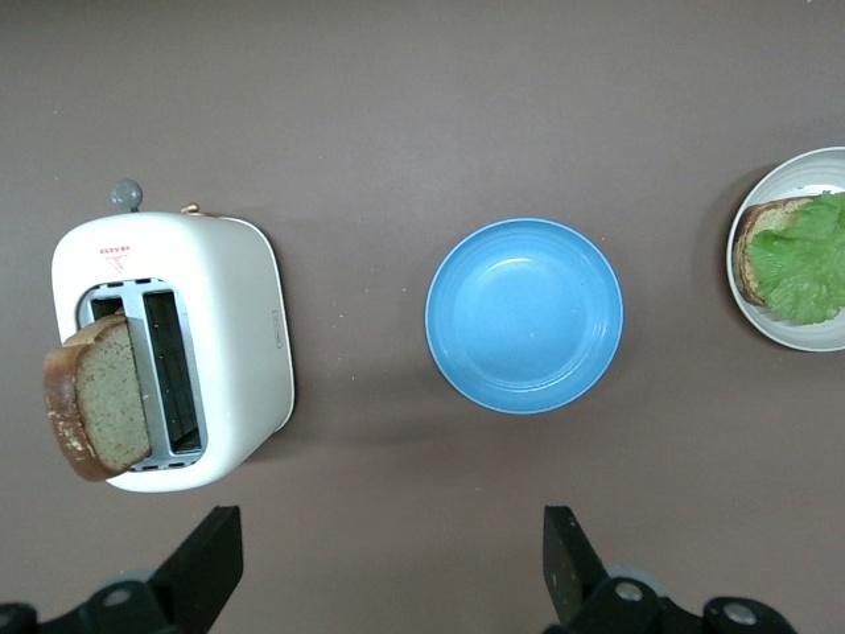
**From the camera's view, if a tape measure were pulled out from the toaster to reach the gripper, which way would it extend, left or right?**
Right.

**If this photo were cut into a left photo and a right photo, which one, left or right, would the toaster mostly fit into?**
Left.

